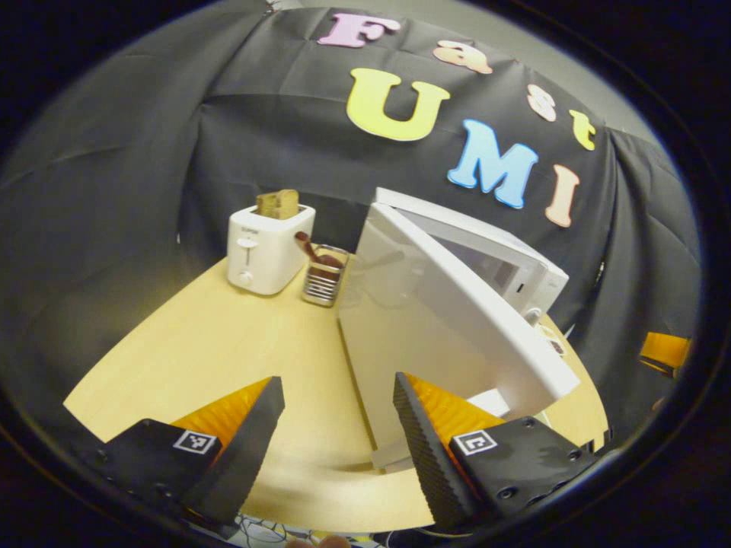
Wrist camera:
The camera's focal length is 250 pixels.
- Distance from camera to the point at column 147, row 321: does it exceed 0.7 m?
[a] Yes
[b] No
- [b] No
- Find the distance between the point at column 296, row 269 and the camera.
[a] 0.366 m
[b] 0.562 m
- [b] 0.562 m
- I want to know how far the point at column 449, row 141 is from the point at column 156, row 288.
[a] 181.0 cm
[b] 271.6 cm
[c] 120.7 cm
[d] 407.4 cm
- [c] 120.7 cm
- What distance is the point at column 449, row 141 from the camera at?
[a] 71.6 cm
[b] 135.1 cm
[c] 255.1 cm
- [a] 71.6 cm
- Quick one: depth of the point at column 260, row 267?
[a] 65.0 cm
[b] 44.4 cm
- [b] 44.4 cm
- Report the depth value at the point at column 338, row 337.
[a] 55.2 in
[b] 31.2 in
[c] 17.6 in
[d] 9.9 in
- [c] 17.6 in
